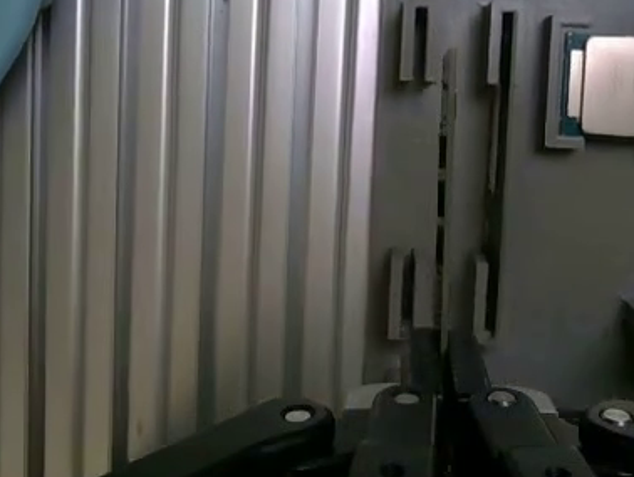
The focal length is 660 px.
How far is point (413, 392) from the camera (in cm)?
11.3
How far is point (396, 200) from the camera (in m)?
0.298
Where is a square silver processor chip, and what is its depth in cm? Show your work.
Position in the image: (624, 73)
Edge pixels: (621, 37), (621, 136)
Size in the image = 136 - 37 = 99 px
Real size ≈ 4.2 cm
Distance = focal length × real size / size in the image = 660 × 4.2 / 99 = 28.0 cm
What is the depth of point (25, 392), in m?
0.306
